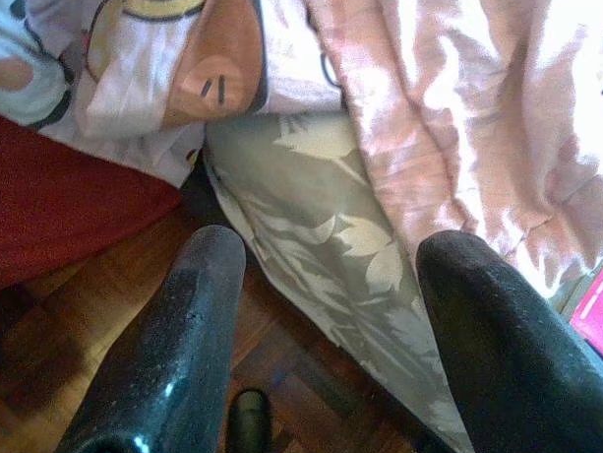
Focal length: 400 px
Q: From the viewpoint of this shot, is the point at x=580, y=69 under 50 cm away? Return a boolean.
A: True
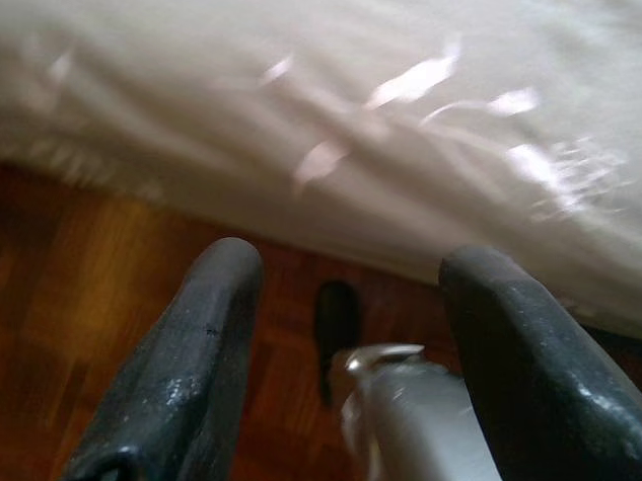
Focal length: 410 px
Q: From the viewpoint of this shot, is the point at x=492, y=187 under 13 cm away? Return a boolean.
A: False
